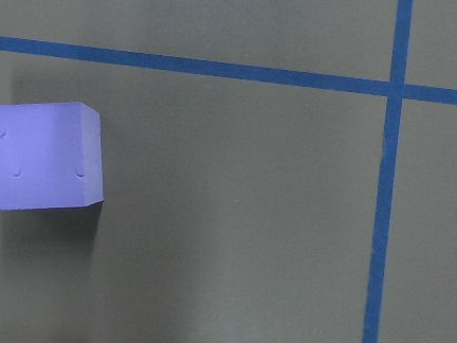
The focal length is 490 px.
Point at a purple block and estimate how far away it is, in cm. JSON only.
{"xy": [40, 148], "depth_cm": 28.0}
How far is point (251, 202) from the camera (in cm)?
33.1
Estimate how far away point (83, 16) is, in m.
0.346
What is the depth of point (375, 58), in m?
0.333
